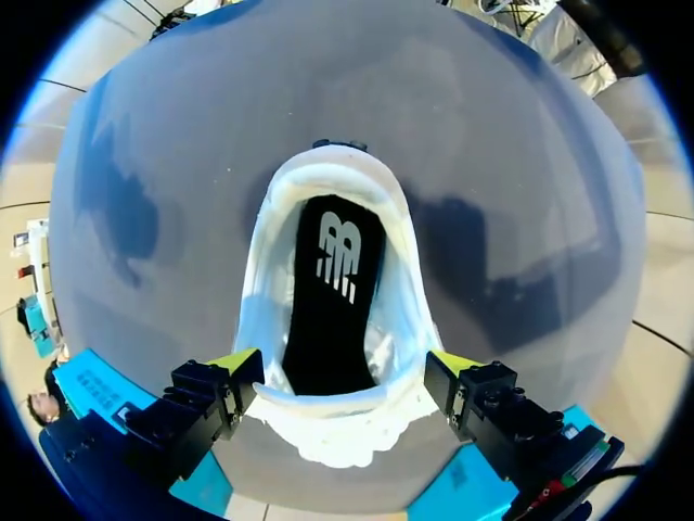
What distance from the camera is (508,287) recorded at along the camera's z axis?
0.640 feet

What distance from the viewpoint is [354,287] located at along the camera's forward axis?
0.501ft

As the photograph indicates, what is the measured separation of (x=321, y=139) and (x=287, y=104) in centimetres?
5.3

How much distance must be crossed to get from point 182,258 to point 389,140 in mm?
232

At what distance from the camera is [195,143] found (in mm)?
175

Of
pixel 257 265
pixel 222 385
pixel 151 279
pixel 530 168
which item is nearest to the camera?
pixel 222 385

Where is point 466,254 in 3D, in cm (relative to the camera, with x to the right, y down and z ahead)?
(11.2, -1.0, 19.1)

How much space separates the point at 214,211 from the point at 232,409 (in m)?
0.18

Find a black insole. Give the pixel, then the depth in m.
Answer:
(331,293), 0.154 m

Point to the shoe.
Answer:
[344, 432]

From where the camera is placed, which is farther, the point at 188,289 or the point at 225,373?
the point at 188,289

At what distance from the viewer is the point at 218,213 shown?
0.616 ft

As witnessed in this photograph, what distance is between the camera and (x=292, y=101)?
0.17 meters

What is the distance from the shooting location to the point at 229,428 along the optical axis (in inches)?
2.37

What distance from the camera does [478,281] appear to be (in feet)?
0.64

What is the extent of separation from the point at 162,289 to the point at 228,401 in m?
0.22

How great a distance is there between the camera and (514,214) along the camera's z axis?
183mm

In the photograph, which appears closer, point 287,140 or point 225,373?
point 225,373

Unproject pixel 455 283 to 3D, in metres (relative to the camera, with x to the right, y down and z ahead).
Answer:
(0.103, 0.017, 0.195)
